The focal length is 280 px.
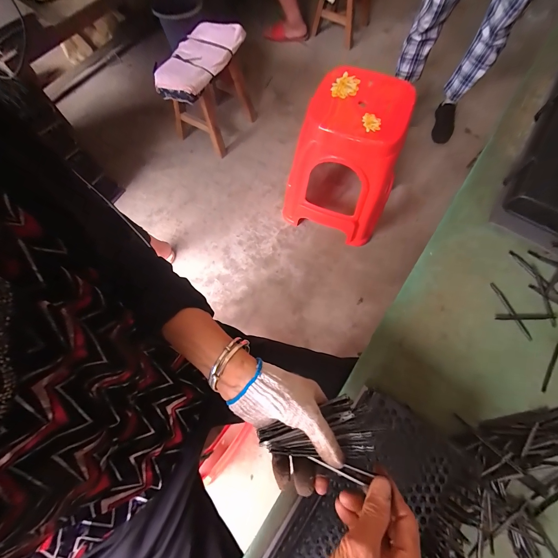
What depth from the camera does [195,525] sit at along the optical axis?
0.45 metres

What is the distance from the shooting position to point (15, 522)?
205 mm

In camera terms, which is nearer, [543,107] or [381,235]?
[543,107]

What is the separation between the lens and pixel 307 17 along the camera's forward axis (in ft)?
5.14

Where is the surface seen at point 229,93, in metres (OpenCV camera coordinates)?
(-0.242, -0.912, 1.361)

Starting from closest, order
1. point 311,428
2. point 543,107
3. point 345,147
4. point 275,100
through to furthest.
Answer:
point 311,428, point 543,107, point 345,147, point 275,100

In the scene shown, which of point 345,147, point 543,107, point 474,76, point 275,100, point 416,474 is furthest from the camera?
point 275,100

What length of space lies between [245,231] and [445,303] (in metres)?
0.89

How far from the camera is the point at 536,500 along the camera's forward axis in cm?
37.7

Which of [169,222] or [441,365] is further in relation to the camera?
[169,222]

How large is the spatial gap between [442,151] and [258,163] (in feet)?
2.86

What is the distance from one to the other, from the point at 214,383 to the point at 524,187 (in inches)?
24.89

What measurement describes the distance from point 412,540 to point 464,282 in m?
0.41

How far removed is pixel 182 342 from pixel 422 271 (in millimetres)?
426

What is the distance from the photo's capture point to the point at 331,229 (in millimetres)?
1143

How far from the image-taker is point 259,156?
4.560ft

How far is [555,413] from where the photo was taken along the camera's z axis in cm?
41.3

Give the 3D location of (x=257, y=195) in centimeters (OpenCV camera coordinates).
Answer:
(-9.9, -39.5, 131.0)

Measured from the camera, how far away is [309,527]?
31.0 centimetres

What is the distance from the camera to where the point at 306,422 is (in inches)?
10.88

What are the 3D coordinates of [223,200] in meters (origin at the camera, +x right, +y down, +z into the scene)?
(-0.265, -0.369, 1.312)

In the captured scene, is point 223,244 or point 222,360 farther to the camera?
point 223,244

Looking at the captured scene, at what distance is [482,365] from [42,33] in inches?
56.04
